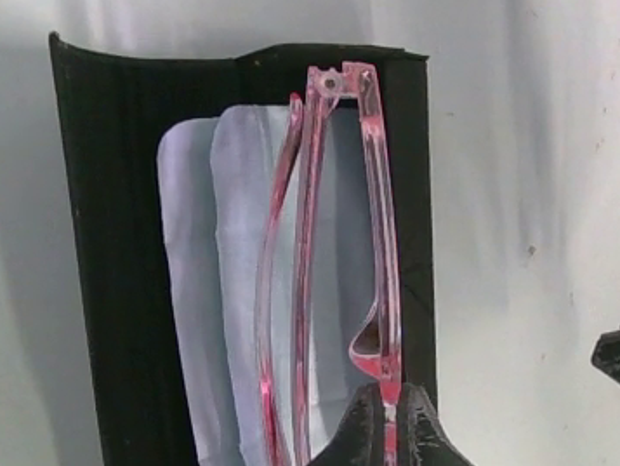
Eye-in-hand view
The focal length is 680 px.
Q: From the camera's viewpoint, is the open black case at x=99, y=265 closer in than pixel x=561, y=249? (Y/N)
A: Y
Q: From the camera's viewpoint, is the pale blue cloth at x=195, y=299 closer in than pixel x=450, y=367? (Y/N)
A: Y
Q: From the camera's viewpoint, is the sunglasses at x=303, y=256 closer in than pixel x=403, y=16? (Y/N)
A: Y
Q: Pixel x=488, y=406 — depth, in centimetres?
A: 25.1 cm
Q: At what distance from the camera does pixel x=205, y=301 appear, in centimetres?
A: 15.1 cm
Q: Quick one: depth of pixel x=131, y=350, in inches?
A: 6.5 in
